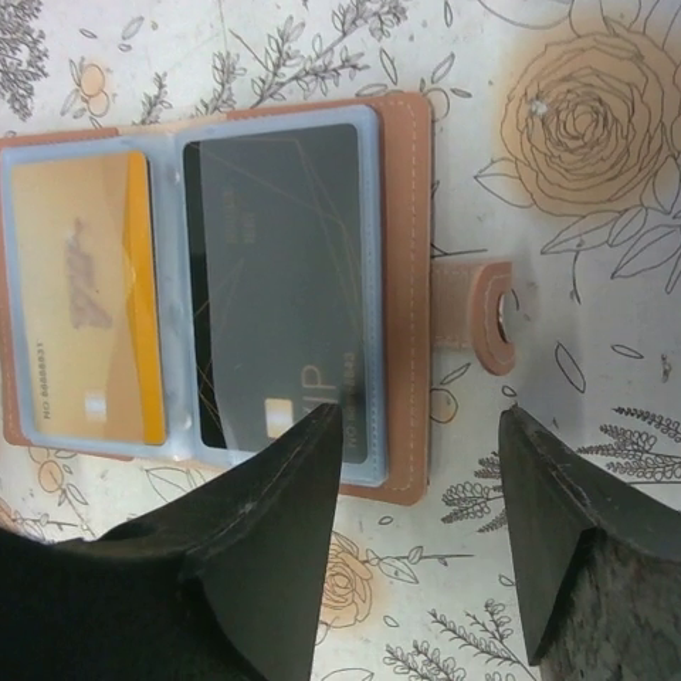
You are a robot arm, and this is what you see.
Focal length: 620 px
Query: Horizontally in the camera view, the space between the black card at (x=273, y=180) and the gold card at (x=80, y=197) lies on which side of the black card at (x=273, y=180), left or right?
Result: left
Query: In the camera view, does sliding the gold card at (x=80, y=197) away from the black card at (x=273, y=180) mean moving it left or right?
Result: left
